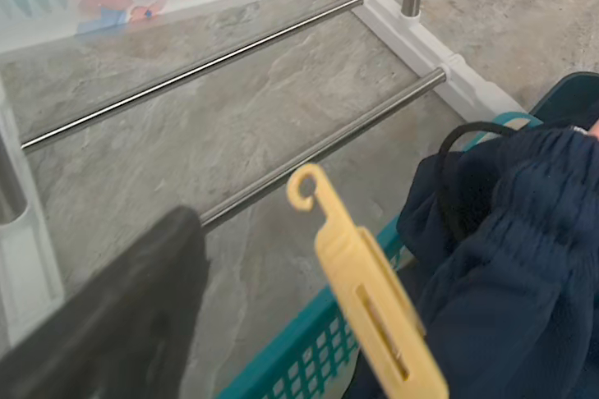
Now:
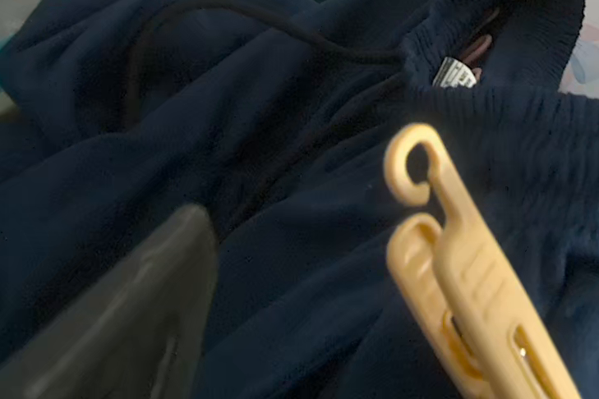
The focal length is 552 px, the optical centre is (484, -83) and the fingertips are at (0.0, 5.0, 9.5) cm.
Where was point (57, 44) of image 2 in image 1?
[424, 209]
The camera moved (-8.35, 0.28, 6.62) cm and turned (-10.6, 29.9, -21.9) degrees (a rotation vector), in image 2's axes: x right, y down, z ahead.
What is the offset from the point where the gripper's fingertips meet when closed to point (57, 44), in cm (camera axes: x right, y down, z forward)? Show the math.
Same point in image 1: (424, 209)
Lens distortion: small, but non-square pixels can throw off triangulation
Depth ≈ 26.2 cm
Right of the camera ≈ -20.3 cm
Down from the camera ≈ 5.6 cm
Offset = (right, down, depth) − fingertips = (-20.3, 5.6, 26.2) − (0.0, 5.0, 9.5) = (-20.3, 0.6, 16.7) cm
Between the fingers? no
